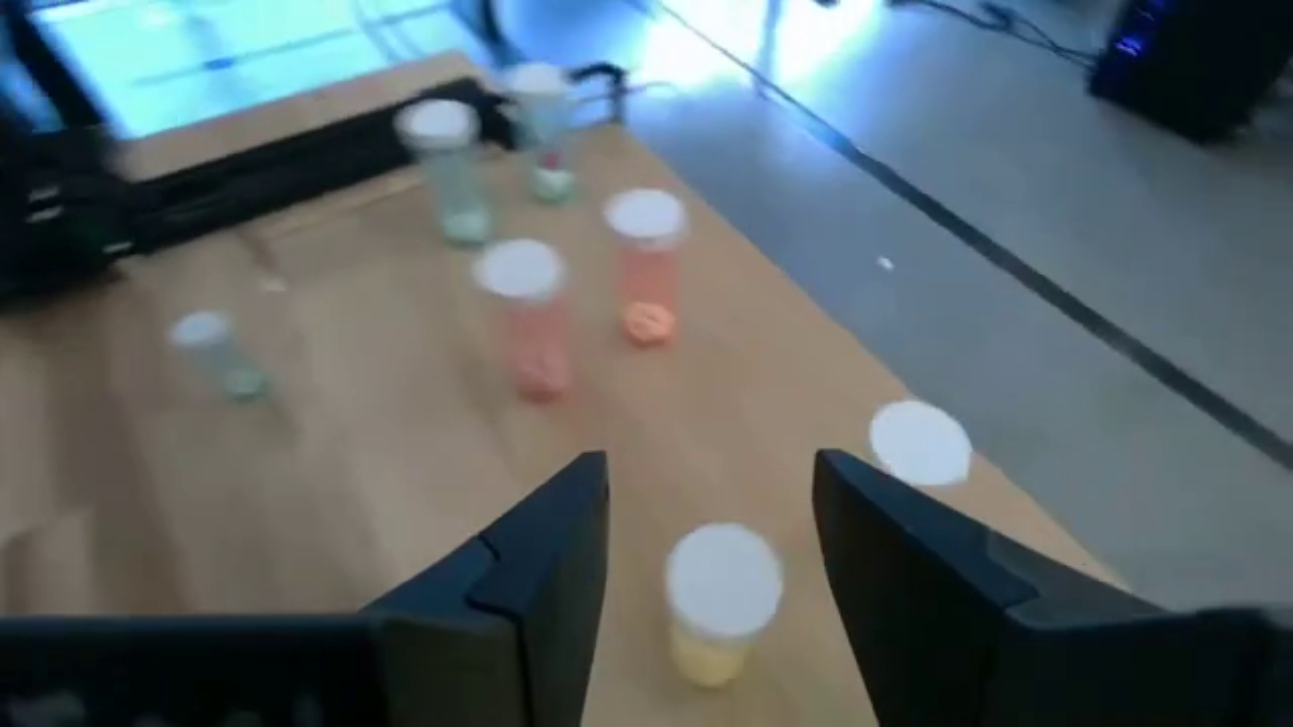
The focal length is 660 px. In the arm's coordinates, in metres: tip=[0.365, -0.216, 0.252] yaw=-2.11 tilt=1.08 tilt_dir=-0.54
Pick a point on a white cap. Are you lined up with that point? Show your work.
White cap: pixel (724, 584)
Where the gripper would land, going straight down: (707, 596)
Offset right in the picture ~ 0.003 m
Offset up in the picture ~ 0.002 m
Picture right, in the arm's axes = (cos(yaw), sin(yaw)) = (cos(-2.11), sin(-2.11)) = (-0.513, -0.858)
Picture up, in the arm's axes = (-sin(yaw), cos(yaw)) = (0.858, -0.513)
Move = offset right * picture right + offset up * picture up = 0.003 * (-0.513, -0.858) + 0.002 * (0.858, -0.513) = (0.000, -0.004) m
New position = tip + move = (0.365, -0.216) + (0.000, -0.004) = (0.365, -0.220) m
Distance to move = sqrt(0.000**2 + (-0.004)**2) = 0.004 m
Lined up (within 0.02 m)? 0.004 < 0.02, so yes
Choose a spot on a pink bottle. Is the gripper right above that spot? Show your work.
Pink bottle: pixel (518, 269)
Where the gripper would land, going straight down: (707, 596)
Offset right in the picture ~ -0.057 m
Offset up in the picture ~ 0.106 m
Picture right, in the arm's axes = (cos(yaw), sin(yaw)) = (cos(-2.11), sin(-2.11)) = (-0.513, -0.858)
Picture up, in the arm's axes = (-sin(yaw), cos(yaw)) = (0.858, -0.513)
Move = offset right * picture right + offset up * picture up = -0.057 * (-0.513, -0.858) + 0.106 * (0.858, -0.513) = (0.120, -0.005) m
New position = tip + move = (0.365, -0.216) + (0.120, -0.005) = (0.485, -0.221) m
Distance to move = sqrt(0.120**2 + (-0.005)**2) = 0.120 m
Lined up (within 0.02 m)? 0.120 >= 0.02, so no
